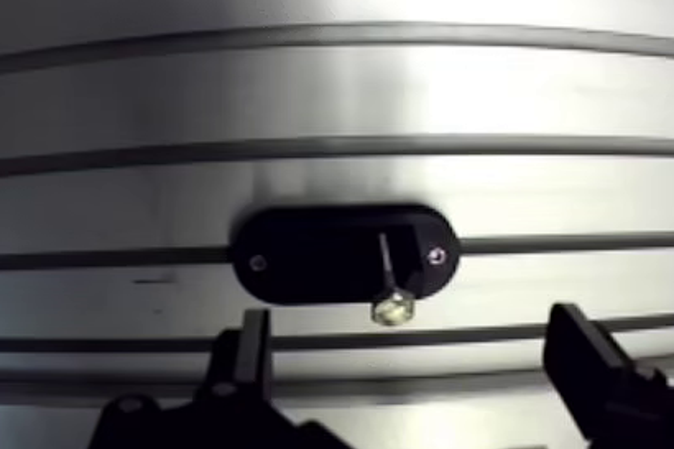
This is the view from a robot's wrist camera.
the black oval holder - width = 4.4cm
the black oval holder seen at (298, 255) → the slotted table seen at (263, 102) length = 6.9cm
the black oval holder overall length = 10.5cm
